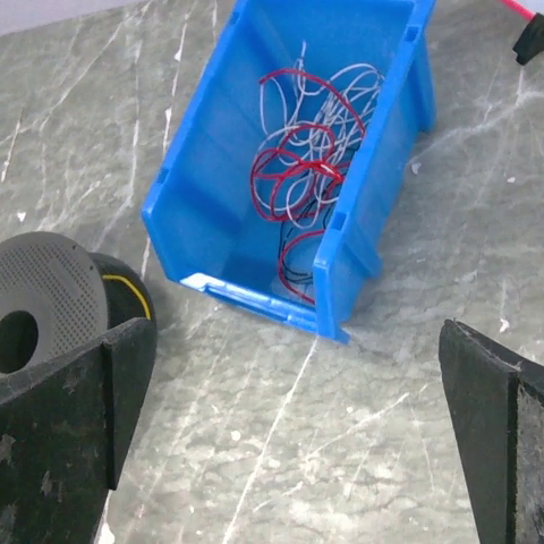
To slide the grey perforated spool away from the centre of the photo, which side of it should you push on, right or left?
Right
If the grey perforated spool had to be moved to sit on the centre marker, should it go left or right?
Right
